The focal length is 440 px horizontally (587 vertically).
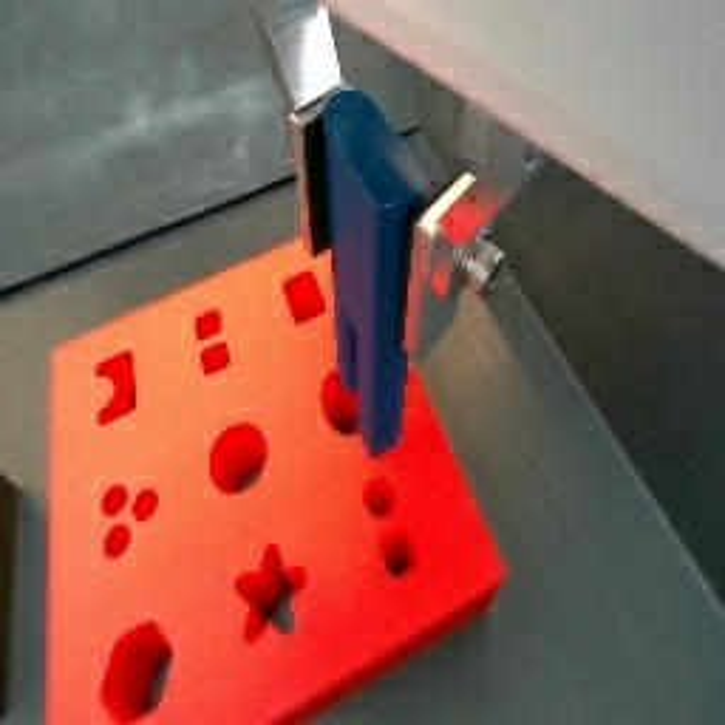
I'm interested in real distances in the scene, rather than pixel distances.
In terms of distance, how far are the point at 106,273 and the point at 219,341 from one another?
0.19m

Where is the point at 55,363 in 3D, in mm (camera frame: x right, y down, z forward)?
(-212, 1, 311)

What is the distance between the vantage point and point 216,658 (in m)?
0.22

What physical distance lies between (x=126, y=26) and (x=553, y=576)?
1.644 feet

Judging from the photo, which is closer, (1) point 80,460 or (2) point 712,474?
(2) point 712,474

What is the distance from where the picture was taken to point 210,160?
0.44 metres

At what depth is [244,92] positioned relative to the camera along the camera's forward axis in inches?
17.31

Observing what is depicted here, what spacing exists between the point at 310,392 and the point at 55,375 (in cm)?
18.2

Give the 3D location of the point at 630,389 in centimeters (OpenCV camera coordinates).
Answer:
(18.1, 1.3, 28.8)

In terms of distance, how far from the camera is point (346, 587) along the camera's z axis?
229 millimetres

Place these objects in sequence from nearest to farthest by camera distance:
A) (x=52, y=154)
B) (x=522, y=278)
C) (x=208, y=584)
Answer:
(x=208, y=584) < (x=522, y=278) < (x=52, y=154)

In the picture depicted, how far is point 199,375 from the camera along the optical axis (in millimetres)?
297

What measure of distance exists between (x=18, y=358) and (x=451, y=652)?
0.39 m

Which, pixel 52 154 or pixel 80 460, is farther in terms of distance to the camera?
pixel 52 154

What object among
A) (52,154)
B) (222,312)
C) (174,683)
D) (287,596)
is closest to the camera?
(174,683)

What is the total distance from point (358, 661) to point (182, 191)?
1.207ft

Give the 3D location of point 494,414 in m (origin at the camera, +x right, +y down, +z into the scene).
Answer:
(0.102, 0.029, 0.323)

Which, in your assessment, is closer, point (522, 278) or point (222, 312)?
point (222, 312)

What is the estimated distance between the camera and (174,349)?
1.012 feet

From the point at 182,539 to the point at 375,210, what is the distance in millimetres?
195

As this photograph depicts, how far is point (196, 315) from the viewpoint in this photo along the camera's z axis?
32.1cm

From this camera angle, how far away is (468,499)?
0.24 metres

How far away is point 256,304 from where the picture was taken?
12.63 inches
